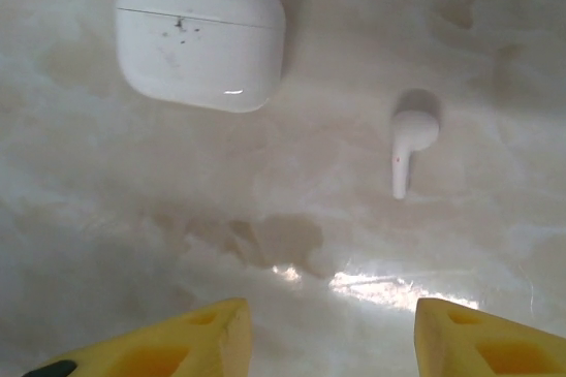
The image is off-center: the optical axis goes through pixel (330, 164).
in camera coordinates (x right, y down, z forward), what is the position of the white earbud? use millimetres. [30, -13, 142]
